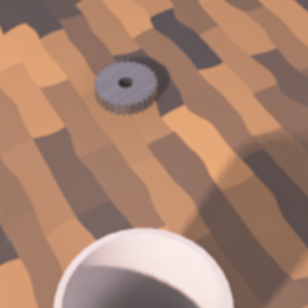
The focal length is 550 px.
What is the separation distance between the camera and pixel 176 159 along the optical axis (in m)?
0.37

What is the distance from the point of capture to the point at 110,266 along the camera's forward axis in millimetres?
247

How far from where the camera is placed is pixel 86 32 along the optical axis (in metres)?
0.46

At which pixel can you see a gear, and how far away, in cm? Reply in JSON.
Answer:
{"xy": [130, 96], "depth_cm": 39.7}

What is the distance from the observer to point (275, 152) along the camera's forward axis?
0.38 meters

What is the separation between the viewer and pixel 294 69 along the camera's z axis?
428mm
